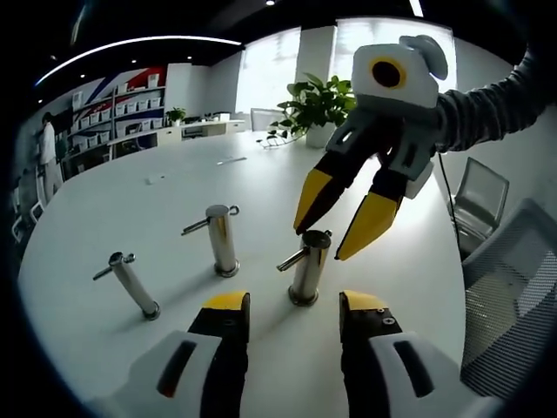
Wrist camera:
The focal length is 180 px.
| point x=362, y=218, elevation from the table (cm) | 8 |
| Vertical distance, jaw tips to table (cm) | 3 |
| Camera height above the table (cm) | 14 |
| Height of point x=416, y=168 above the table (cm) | 12 |
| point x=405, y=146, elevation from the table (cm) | 13 |
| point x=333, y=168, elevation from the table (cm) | 10 |
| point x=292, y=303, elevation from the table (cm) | 0 |
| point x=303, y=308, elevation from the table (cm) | 0 |
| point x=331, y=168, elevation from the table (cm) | 10 |
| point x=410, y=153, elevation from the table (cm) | 13 |
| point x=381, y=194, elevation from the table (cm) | 10 |
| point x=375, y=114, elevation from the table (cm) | 15 |
